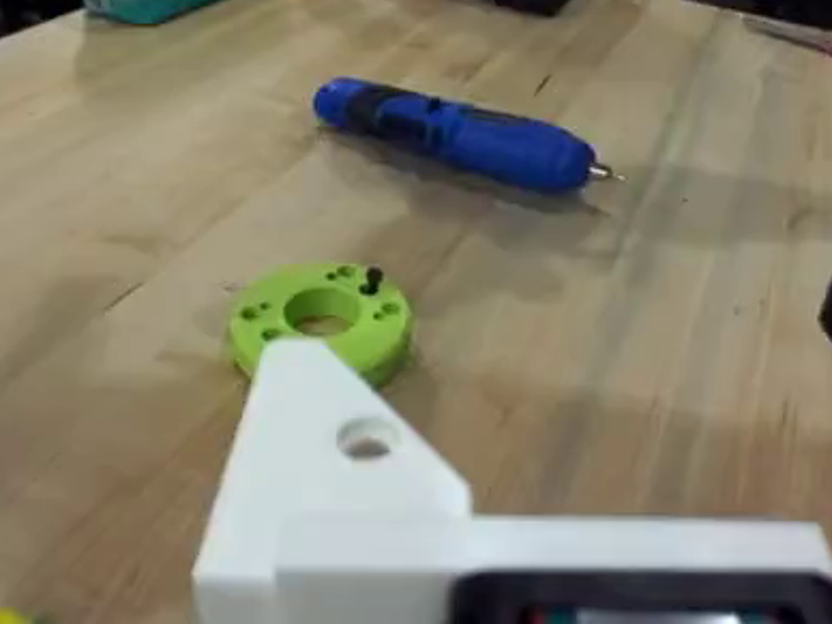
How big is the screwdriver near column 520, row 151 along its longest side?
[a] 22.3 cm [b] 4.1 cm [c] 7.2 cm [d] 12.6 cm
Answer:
a
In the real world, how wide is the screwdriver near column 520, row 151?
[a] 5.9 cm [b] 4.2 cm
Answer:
b
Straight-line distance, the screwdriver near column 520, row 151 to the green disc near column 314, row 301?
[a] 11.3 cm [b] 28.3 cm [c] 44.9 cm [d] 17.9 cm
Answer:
d
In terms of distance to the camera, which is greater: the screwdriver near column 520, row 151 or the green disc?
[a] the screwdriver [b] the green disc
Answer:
a
